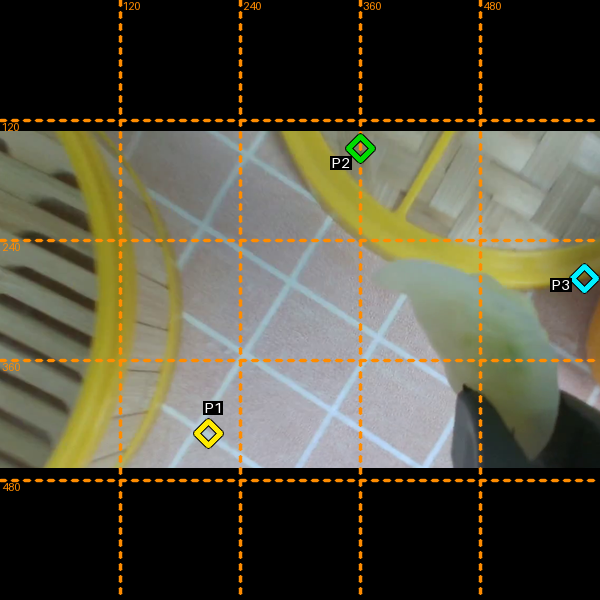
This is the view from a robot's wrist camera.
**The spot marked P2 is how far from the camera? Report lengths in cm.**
21.9 centimeters

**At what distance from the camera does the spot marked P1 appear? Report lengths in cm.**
21.8 centimeters

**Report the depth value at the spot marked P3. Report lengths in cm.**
20.3 centimeters

